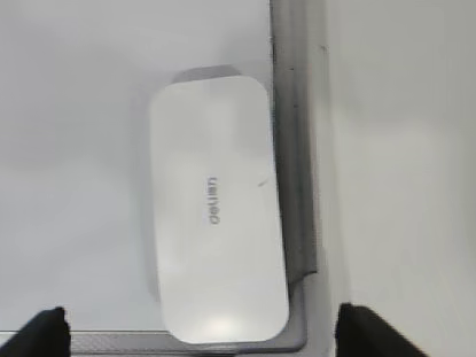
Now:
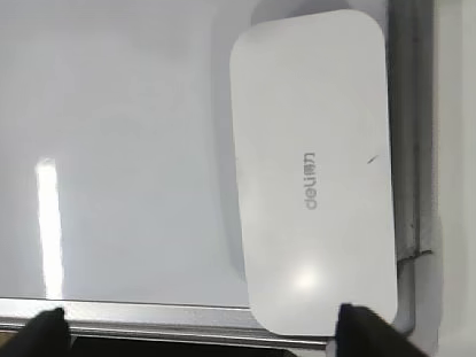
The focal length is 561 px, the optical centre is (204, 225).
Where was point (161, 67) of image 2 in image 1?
[93, 125]
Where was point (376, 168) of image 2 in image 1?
[265, 191]
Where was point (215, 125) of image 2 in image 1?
[137, 172]
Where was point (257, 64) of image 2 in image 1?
[171, 113]
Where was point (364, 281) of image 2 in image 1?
[259, 287]
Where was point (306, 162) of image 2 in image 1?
[210, 185]
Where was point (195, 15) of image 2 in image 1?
[123, 85]
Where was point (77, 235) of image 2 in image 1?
[4, 272]
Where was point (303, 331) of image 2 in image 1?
[208, 337]
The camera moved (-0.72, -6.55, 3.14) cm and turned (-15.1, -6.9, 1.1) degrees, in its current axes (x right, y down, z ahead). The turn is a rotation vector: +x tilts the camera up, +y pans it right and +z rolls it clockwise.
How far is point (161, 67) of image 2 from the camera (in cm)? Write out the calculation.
Match in image 1: (93, 125)
Lens distortion: small
Without the rotation = (93, 125) rotated by (15.1, 6.9, -1.1) degrees = (152, -34)
Shift in y = -34 - 67 = -101 px
Pixels from centre = -34 - 225 = -259 px
Depth = (focal length * move down - pixels from centre * move ahead) / shift = (561 * (-6.55) - (-259) * 3.14) / (-101) = (-3674.55 - (-813.26)) / (-101) = -2861.29 / (-101) = 28.3 cm
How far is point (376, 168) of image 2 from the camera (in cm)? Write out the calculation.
Match in image 1: (265, 191)
Lens distortion: small
Without the rotation = (265, 191) rotated by (15.1, 6.9, -1.1) degrees = (338, 32)
Shift in y = 32 - 168 = -136 px
Pixels from centre = 32 - 225 = -193 px
Depth = (focal length * move down - pixels from centre * move ahead) / shift = (561 * (-6.55) - (-193) * 3.14) / (-136) = (-3674.55 - (-606.02)) / (-136) = -3068.53 / (-136) = 22.6 cm
